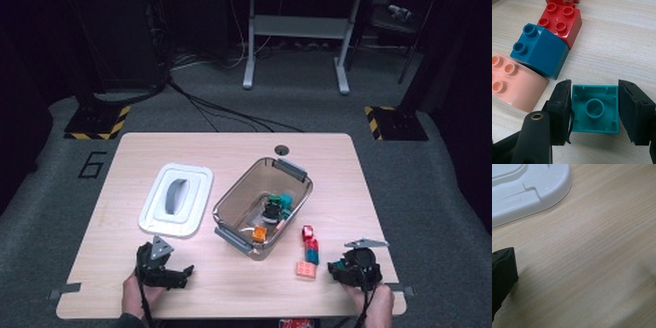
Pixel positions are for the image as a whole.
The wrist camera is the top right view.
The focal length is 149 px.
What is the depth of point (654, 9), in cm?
14.5
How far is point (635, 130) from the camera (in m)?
0.074
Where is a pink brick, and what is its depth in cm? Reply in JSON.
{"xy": [510, 82], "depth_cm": 11.7}
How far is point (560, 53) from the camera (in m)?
0.126
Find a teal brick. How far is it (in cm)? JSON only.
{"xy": [594, 109], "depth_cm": 9.5}
